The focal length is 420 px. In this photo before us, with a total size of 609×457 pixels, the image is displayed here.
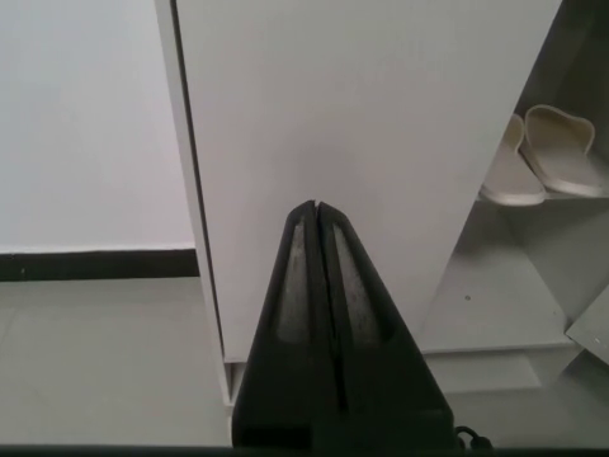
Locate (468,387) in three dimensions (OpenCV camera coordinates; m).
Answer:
(0.244, 0.238, 0.631)

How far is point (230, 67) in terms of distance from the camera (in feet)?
0.84

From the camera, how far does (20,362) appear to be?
24.22 inches

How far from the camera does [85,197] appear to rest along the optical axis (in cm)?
62.7

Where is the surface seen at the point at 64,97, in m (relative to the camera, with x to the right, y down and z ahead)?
(-0.312, -0.171, 0.523)

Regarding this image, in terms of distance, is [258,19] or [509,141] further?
[509,141]

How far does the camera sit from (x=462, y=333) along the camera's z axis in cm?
56.5

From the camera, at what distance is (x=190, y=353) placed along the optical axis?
64.5cm

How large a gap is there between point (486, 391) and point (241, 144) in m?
0.56

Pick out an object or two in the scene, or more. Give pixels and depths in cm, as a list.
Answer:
- pale floor [29,343]: 63.9 cm

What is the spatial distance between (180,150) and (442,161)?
0.647ft

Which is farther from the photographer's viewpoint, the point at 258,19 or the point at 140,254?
the point at 140,254

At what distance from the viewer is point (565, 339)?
0.56m

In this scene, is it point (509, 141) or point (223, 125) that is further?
point (509, 141)

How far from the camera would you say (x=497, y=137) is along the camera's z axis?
32.0 centimetres

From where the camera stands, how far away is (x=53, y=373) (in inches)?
23.91

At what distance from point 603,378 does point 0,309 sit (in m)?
0.99

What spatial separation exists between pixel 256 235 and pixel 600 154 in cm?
44.7
